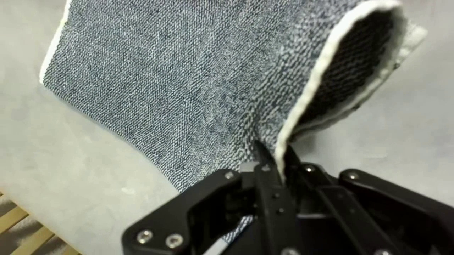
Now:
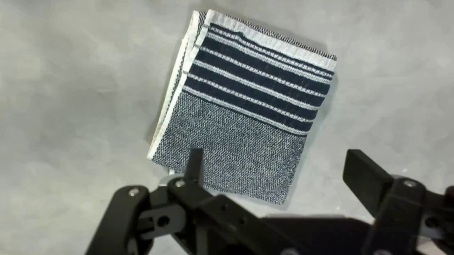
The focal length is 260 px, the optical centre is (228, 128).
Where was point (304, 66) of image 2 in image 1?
out of view
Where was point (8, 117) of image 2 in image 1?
out of view
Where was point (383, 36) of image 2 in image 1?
out of view
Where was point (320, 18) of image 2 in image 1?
out of view
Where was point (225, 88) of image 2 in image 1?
out of view
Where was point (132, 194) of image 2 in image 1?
on the gripper
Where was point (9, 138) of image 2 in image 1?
out of view
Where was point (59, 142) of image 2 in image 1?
out of view
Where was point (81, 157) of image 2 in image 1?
out of view
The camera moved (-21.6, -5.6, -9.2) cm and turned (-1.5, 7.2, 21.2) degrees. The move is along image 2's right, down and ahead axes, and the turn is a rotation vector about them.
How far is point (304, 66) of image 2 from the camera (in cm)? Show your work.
In image 1: out of view, so can't triangulate
Depth ≈ 37.5 cm
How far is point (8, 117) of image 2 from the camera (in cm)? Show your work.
In image 1: out of view, so can't triangulate
Depth ≈ 40.0 cm
